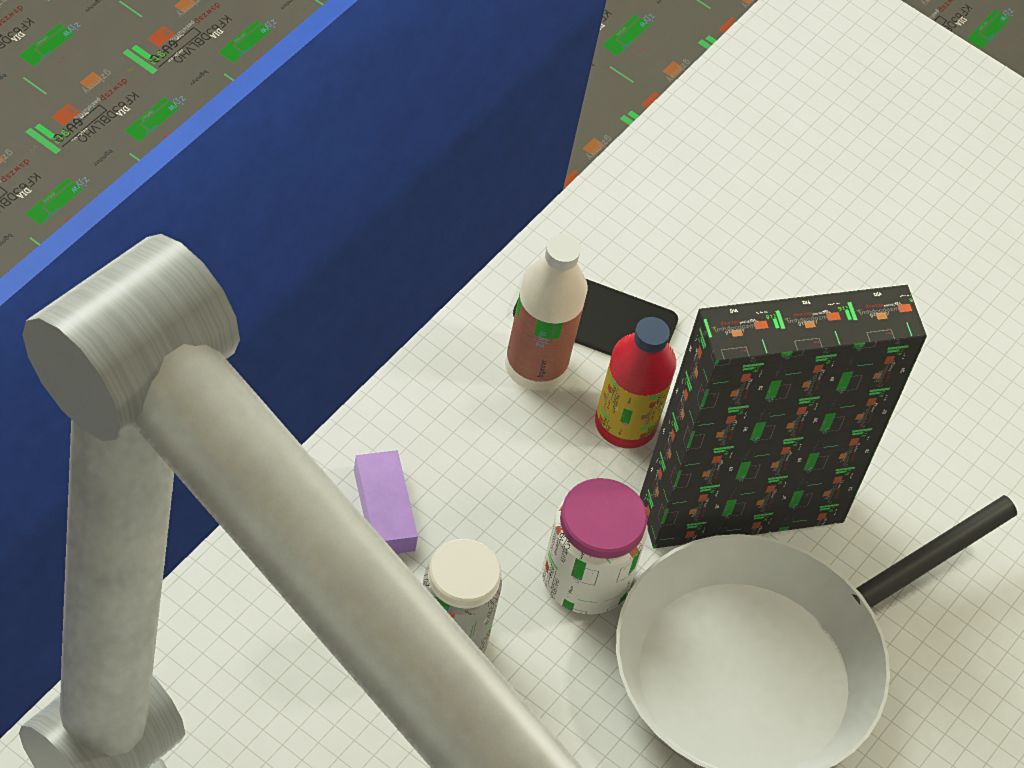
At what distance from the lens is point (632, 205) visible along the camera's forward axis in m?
2.581

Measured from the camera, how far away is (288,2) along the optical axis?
3.877m

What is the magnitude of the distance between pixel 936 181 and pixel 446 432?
59.9 centimetres

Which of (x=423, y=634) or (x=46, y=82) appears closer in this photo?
(x=423, y=634)

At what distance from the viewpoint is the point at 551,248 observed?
2.309 m

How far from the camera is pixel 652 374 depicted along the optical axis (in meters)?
2.332

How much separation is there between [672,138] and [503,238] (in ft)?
2.307

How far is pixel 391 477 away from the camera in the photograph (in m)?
2.340

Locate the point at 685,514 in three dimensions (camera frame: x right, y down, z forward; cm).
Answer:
(15.3, 11.5, 232.2)

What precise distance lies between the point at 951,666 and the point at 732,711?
21.0 cm

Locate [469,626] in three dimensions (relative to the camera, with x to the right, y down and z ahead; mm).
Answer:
(-36, 203, 2198)

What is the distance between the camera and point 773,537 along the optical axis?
2386 millimetres

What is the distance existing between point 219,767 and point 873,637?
1.895ft

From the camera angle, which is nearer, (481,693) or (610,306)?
(481,693)

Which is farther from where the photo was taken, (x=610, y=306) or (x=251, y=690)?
(x=610, y=306)

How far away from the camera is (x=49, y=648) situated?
2838mm

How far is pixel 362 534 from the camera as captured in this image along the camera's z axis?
1533mm

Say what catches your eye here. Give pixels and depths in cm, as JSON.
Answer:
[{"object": "jar", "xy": [595, 546], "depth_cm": 222.7}]
